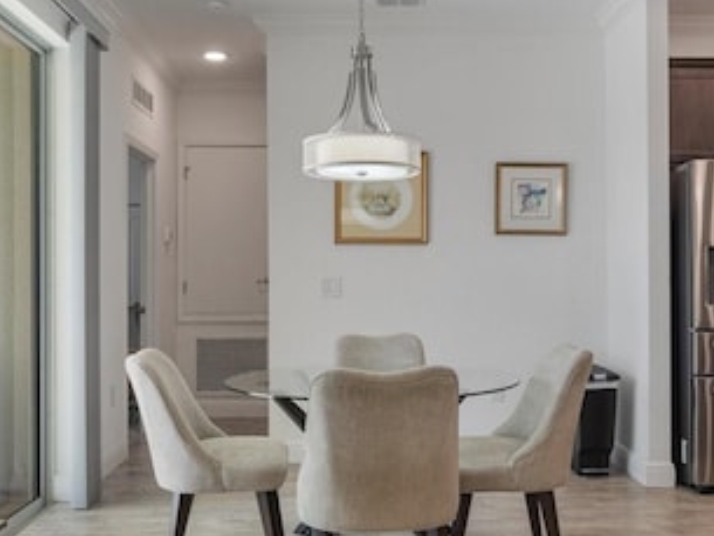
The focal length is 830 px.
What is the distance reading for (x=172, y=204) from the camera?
22.1 ft

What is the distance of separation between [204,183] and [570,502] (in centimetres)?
402

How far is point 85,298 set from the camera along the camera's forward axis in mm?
4165

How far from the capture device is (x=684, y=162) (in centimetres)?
478

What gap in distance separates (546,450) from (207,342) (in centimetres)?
435

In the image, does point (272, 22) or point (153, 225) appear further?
point (153, 225)

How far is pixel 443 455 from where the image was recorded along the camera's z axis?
2.48 meters

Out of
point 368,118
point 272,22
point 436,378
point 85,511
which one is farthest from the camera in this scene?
point 272,22

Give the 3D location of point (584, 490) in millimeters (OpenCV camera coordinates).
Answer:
(1207, 1180, 4345)

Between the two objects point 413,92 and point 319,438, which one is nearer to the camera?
point 319,438

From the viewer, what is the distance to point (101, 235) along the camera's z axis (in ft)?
15.0

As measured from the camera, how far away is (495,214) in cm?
512

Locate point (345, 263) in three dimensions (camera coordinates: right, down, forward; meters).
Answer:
(-0.07, -0.03, 5.10)

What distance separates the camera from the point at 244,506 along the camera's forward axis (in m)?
4.10

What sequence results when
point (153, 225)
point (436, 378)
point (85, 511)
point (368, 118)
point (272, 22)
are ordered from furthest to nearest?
point (153, 225), point (272, 22), point (85, 511), point (368, 118), point (436, 378)

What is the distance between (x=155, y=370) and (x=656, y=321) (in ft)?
8.92

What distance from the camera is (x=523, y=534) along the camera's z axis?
3.55 metres

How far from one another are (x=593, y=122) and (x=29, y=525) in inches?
151

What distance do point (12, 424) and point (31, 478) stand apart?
1.29 feet

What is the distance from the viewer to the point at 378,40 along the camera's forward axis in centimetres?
517

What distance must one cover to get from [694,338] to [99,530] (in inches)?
122

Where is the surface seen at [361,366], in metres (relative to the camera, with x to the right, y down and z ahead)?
(0.03, 0.47, 3.94)

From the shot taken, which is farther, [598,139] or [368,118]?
[598,139]
